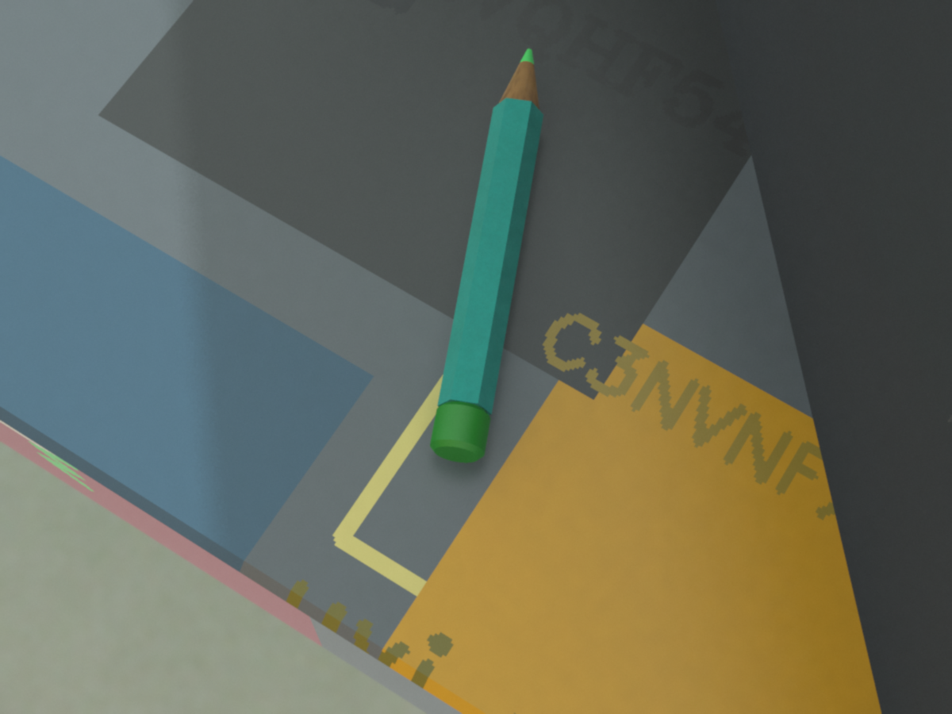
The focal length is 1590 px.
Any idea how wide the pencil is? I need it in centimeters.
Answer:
1.0 centimeters wide.
